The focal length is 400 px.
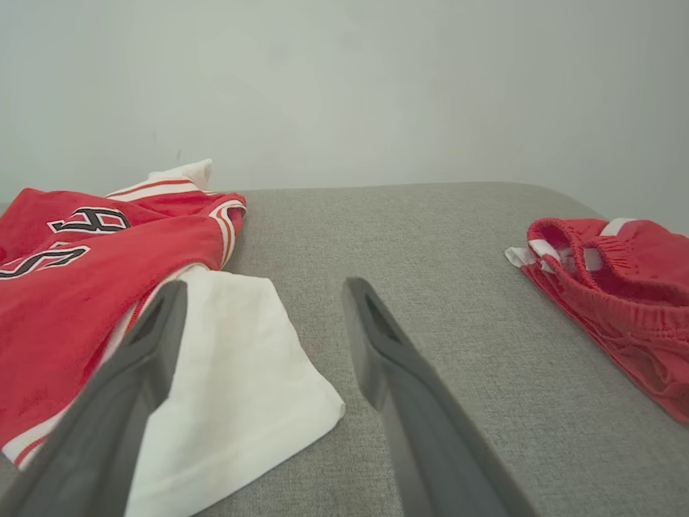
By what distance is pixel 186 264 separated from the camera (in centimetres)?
20.5

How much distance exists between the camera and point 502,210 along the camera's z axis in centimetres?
41.6

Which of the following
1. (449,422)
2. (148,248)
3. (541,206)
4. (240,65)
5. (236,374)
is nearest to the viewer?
(449,422)

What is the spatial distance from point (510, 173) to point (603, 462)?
0.543 metres

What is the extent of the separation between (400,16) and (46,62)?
0.481 meters

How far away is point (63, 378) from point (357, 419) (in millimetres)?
144

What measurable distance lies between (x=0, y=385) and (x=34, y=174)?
0.536m

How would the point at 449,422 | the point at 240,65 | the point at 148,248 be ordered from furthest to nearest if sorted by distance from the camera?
1. the point at 240,65
2. the point at 148,248
3. the point at 449,422

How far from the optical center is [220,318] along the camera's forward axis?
7.44 inches

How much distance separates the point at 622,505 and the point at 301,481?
134 mm

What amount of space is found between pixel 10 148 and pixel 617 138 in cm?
92.0

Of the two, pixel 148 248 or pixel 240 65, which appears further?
pixel 240 65

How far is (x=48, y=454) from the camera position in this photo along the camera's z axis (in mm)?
53

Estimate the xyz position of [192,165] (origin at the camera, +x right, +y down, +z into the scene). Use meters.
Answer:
(-0.148, -0.092, 0.370)

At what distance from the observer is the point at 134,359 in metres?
0.073

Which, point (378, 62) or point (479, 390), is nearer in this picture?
point (479, 390)

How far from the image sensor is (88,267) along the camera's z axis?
191 millimetres

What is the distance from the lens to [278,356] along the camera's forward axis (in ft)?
0.630

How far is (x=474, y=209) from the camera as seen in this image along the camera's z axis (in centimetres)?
41.1

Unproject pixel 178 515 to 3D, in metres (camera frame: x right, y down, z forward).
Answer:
(-0.066, 0.105, 0.143)

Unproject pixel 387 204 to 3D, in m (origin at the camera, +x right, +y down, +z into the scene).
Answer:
(0.043, -0.055, 0.414)

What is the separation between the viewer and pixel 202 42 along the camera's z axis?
51.2 centimetres

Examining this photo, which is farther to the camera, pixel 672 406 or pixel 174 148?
pixel 174 148
